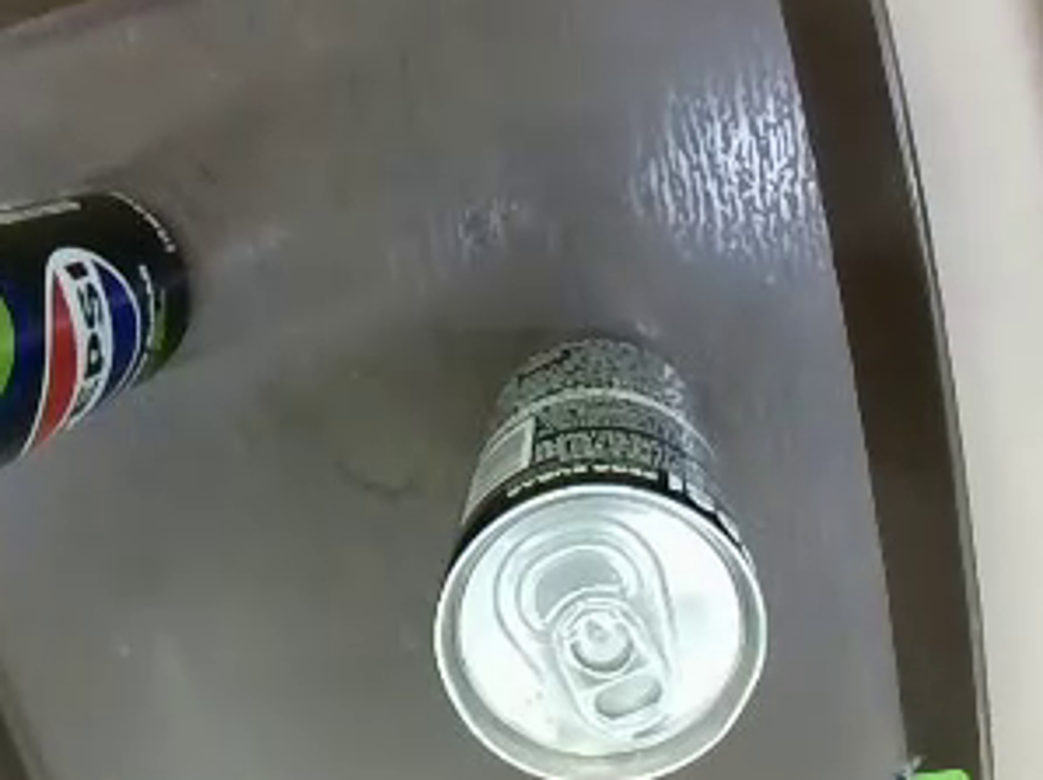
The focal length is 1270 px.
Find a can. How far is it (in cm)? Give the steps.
Pixel: (600, 624)
Edges: (437, 624), (730, 517)
Size in the image = √((730 - 437)² + (624 - 517)²) = 312 px
True size ≈ 4.9 cm
Distance from the camera = focal length × true size / size in the image = 1270 × 4.9 / 312 = 19.9 cm
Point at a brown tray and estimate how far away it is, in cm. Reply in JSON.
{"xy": [498, 103], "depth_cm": 28.7}
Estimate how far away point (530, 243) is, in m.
0.30
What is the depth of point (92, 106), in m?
0.30
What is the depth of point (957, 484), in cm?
29.1
